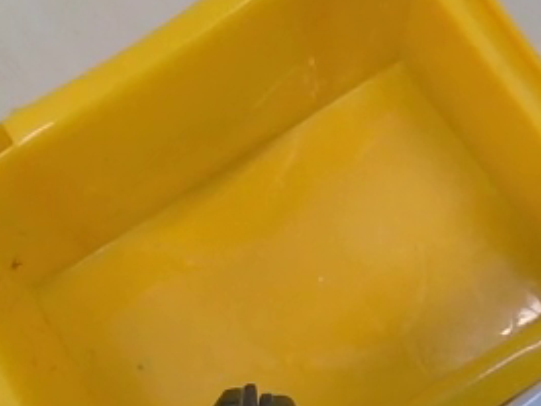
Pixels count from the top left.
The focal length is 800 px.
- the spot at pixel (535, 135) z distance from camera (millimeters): 221
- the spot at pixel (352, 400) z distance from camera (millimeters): 240
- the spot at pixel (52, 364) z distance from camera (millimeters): 219
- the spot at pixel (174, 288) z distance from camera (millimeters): 255
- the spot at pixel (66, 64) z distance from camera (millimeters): 289
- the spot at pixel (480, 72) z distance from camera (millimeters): 232
